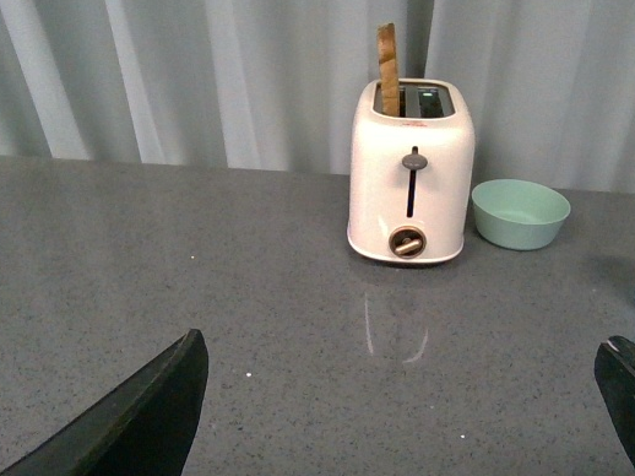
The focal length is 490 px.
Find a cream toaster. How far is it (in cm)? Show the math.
Position in the image: (412, 160)
Opposite edges: (350, 168), (471, 174)
Apparent size = √((471 − 350)² + (174 − 168)²) = 121 px
Physical size ≈ 12.5 cm
Distance from the camera = focal length × physical size ÷ apparent size = 490 × 12.5 ÷ 121 = 50.6 cm
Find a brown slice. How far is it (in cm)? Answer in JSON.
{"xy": [385, 37], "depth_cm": 51.6}
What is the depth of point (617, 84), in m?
0.67
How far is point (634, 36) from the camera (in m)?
0.64
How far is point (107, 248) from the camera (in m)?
0.59
